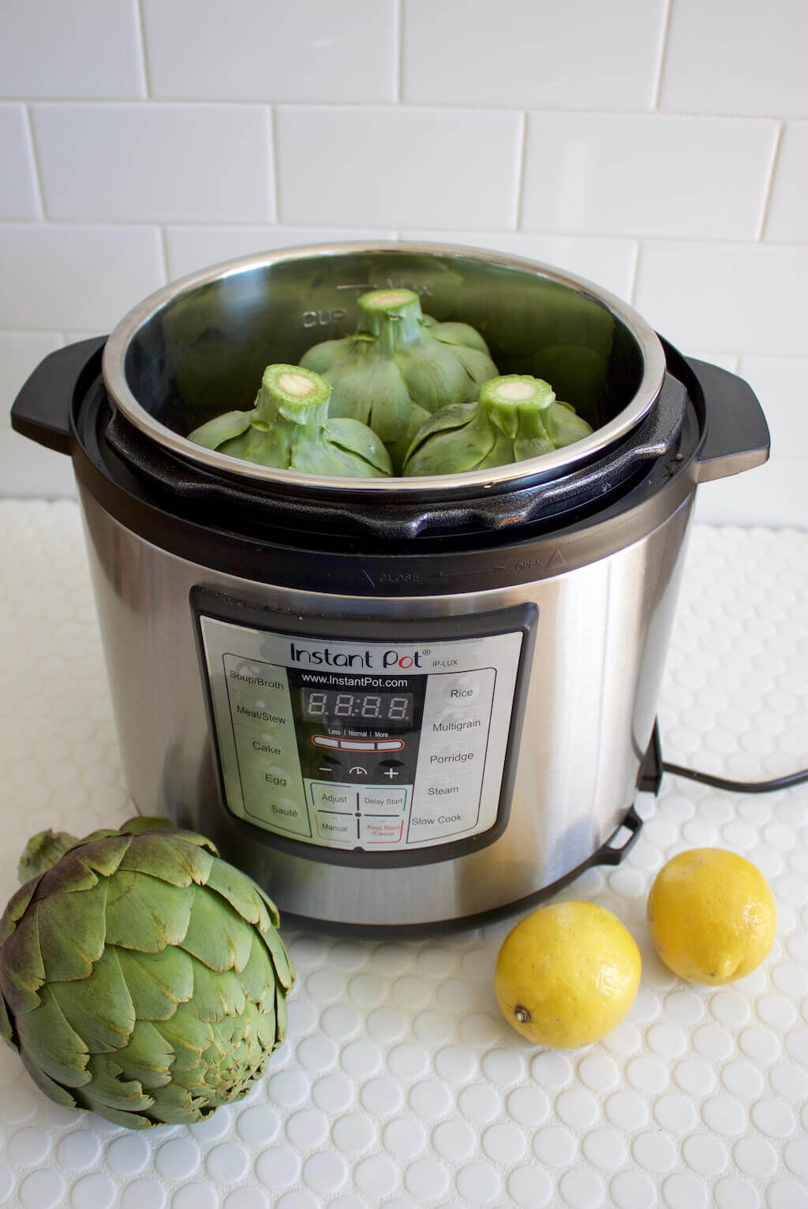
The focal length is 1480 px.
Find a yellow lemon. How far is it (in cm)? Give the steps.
Pixel: (567, 975)
Opposite edges: (518, 1031), (616, 918)
Size in the image = sqrt((616 - 518)^2 + (1031 - 918)^2) = 150 px
Physical size: about 6.4 cm
Distance from the camera = focal length * physical size / size in the image = 1480 * 6.4 / 150 = 63.1 cm
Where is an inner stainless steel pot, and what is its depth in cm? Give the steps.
Pixel: (320, 301)
Opposite edges: (108, 345), (660, 349)
Size in the image = sqrt((660 - 108)^2 + (349 - 345)^2) = 552 px
Physical size: about 27.5 cm
Distance from the camera = focal length * physical size / size in the image = 1480 * 27.5 / 552 = 73.7 cm
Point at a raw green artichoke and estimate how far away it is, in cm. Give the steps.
Pixel: (295, 430)
Opposite edges: (196, 428), (385, 450)
Size in the image = sqrt((385 - 196)^2 + (450 - 428)^2) = 190 px
Physical size: about 8.1 cm
Distance from the camera = focal length * physical size / size in the image = 1480 * 8.1 / 190 = 63.1 cm
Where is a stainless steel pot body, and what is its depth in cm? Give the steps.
Pixel: (551, 755)
Opposite edges: (116, 707), (649, 725)
Size in the image = sqrt((649 - 116)^2 + (725 - 707)^2) = 533 px
Physical size: about 22.9 cm
Distance from the camera = focal length * physical size / size in the image = 1480 * 22.9 / 533 = 63.6 cm
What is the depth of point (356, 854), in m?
0.636
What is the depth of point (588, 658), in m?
0.608
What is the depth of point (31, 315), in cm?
95.5
